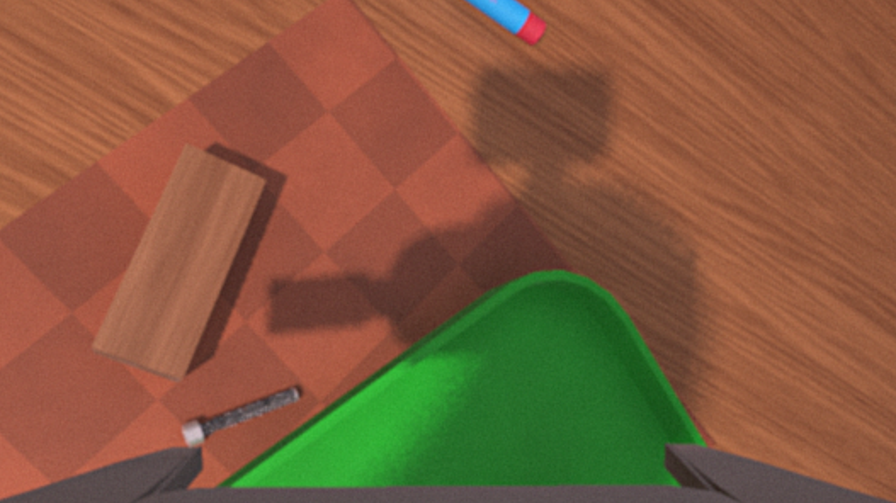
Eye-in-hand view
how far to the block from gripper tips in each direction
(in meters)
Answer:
0.091 to the left, 0.027 up and 0.119 forward
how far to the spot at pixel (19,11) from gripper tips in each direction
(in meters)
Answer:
0.159 to the left, 0.122 up and 0.151 forward
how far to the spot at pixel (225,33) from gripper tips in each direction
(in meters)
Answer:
0.089 to the left, 0.121 up and 0.182 forward
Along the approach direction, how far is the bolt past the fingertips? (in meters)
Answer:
0.132
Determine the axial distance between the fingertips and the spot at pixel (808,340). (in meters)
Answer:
0.274
